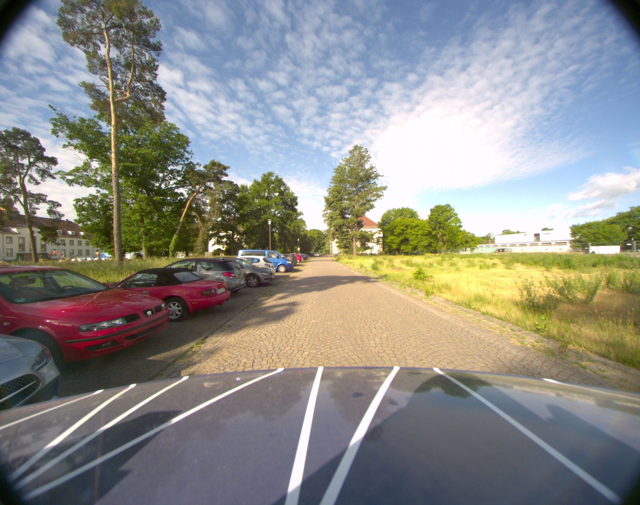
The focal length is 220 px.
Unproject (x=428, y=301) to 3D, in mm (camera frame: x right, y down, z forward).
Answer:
(3664, 1584, 7711)

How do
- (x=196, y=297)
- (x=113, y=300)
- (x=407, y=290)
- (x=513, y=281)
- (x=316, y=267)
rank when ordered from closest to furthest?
(x=113, y=300)
(x=196, y=297)
(x=407, y=290)
(x=513, y=281)
(x=316, y=267)

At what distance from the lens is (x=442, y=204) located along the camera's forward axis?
49.0 metres

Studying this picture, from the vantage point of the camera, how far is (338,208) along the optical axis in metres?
59.5

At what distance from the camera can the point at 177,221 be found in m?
40.5

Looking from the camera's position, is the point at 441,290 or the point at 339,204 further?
the point at 339,204

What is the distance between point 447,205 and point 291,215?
41.7 meters

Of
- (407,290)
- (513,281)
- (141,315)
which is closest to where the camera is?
(141,315)

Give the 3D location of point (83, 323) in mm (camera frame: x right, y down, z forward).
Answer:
(-3323, 952, 3138)

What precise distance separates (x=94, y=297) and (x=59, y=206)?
53029 mm

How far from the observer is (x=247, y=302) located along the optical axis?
801 cm

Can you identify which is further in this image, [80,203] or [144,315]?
[80,203]

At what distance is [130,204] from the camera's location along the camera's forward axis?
3658cm

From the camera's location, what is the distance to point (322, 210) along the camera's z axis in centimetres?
6371

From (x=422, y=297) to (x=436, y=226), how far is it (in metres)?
47.2

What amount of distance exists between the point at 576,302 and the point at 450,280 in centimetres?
568

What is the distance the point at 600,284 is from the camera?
6.69 metres

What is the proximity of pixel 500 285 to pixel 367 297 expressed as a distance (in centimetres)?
666

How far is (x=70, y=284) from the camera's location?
13.5ft

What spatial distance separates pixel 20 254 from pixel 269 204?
8317cm

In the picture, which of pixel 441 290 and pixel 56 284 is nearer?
pixel 56 284

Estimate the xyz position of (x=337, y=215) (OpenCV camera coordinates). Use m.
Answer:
(4.41, -10.57, 59.48)

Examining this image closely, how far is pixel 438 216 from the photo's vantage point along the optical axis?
46590 millimetres
